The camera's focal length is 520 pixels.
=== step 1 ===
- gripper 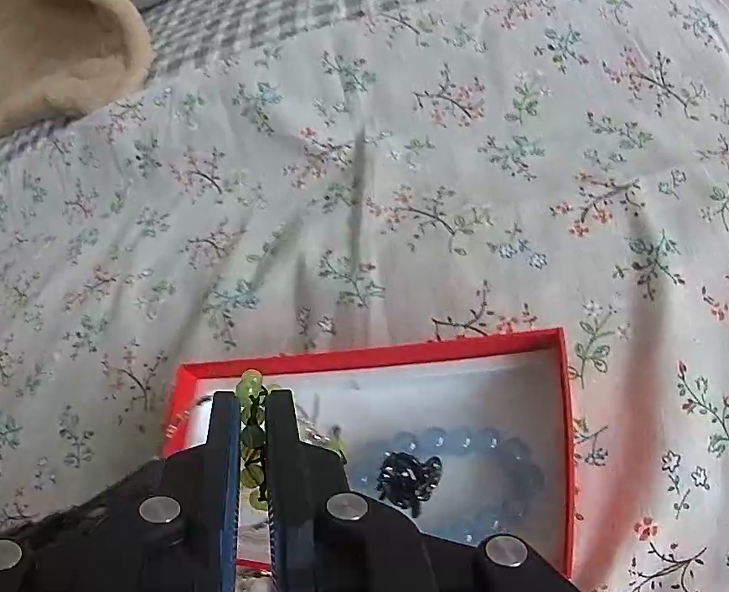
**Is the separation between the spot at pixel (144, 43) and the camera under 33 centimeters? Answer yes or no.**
no

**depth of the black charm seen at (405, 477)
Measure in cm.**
Seen from the camera, the black charm seen at (405, 477) lies at a depth of 19.1 centimeters.

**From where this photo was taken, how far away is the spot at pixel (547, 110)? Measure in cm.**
The depth of the spot at pixel (547, 110) is 34.5 centimeters.

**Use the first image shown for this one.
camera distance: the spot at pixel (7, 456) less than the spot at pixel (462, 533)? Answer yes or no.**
no

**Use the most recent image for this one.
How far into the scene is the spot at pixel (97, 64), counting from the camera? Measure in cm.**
The spot at pixel (97, 64) has a depth from the camera of 47.0 centimeters.

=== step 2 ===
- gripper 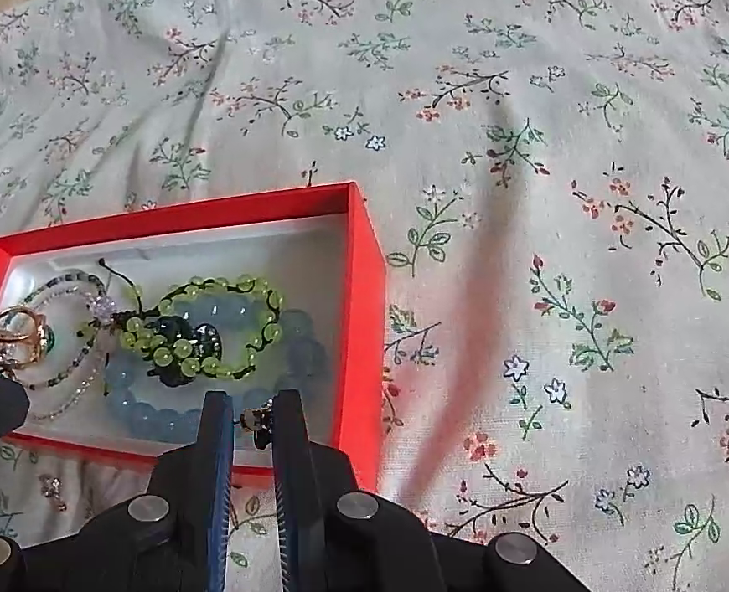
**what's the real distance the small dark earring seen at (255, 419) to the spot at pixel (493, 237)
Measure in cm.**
The actual distance between the small dark earring seen at (255, 419) and the spot at pixel (493, 237) is close to 12.3 centimeters.

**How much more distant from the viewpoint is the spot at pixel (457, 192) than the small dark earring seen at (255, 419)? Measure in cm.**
The front-to-back separation from the small dark earring seen at (255, 419) back to the spot at pixel (457, 192) is 7.8 centimeters.

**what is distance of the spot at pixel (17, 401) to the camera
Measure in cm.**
The z-distance from the camera to the spot at pixel (17, 401) is 14.3 centimeters.

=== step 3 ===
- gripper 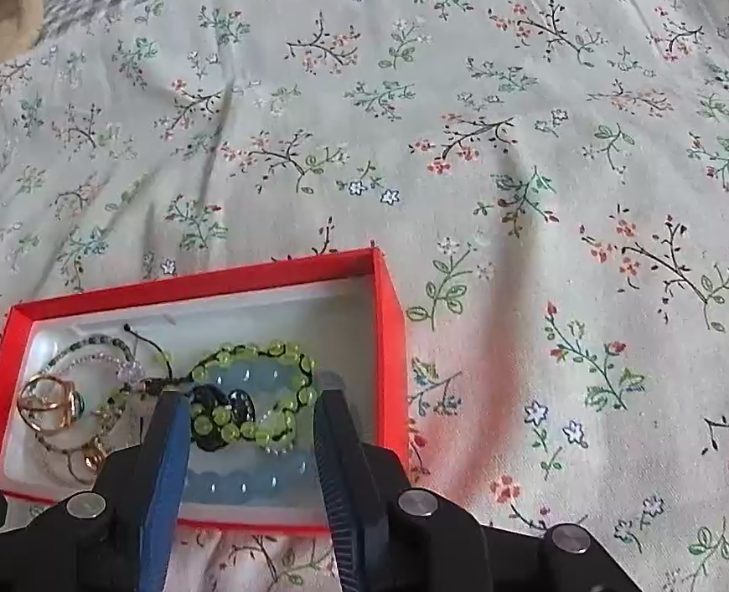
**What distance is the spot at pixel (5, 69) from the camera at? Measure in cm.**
The photo places the spot at pixel (5, 69) at a depth of 37.8 centimeters.

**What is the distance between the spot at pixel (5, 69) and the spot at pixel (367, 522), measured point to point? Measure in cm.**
In the real scene, the spot at pixel (5, 69) and the spot at pixel (367, 522) are separated by 52.7 centimeters, point to point.

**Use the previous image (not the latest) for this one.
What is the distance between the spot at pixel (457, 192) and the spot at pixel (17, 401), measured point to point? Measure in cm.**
The actual distance between the spot at pixel (457, 192) and the spot at pixel (17, 401) is close to 19.8 centimeters.

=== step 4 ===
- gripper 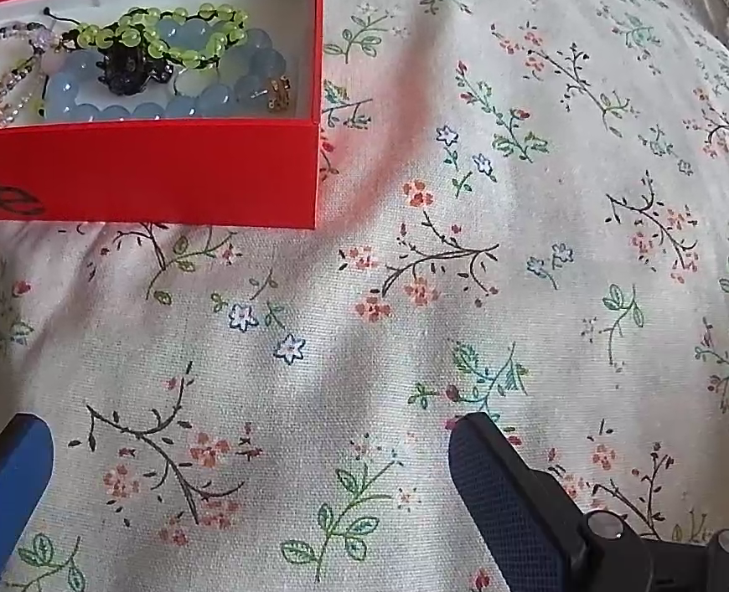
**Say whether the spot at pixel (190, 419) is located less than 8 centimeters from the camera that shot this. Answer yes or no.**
no

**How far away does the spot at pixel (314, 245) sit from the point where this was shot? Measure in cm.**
The z-distance from the camera to the spot at pixel (314, 245) is 17.6 centimeters.

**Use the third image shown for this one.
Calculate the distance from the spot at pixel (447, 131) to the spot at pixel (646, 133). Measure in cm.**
The real-world distance between the spot at pixel (447, 131) and the spot at pixel (646, 133) is approximately 11.5 centimeters.

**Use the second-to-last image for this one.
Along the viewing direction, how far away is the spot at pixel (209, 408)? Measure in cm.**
The spot at pixel (209, 408) lies at roughly 16.1 centimeters from the camera.

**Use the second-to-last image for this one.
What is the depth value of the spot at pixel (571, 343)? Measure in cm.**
The camera is separated from the spot at pixel (571, 343) by 20.2 centimeters.

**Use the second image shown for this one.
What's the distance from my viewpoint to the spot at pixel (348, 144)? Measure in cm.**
From the lens, the spot at pixel (348, 144) is about 24.8 centimeters away.

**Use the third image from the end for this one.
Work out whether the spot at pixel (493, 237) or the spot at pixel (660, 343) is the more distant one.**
Between the spot at pixel (493, 237) and the spot at pixel (660, 343), the greater distance from the camera belongs to the spot at pixel (493, 237).

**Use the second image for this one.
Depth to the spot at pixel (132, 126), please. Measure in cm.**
The camera sees the spot at pixel (132, 126) at a depth of 30.3 centimeters.

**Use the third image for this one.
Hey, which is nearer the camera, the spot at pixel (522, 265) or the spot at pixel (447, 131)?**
Checking the spot at pixel (522, 265) against the spot at pixel (447, 131), the one with less depth is the spot at pixel (522, 265).

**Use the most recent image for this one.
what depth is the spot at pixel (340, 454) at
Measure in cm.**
The spot at pixel (340, 454) is at a depth of 15.2 centimeters.

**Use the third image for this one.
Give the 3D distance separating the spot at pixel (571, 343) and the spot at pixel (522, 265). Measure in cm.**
The distance separating the spot at pixel (571, 343) and the spot at pixel (522, 265) is roughly 4.2 centimeters.

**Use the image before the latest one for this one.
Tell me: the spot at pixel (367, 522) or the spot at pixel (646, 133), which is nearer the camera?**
Of the spot at pixel (367, 522) and the spot at pixel (646, 133), nearest the camera position is the spot at pixel (367, 522).

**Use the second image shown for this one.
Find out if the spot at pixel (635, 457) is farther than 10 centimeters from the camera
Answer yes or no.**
yes

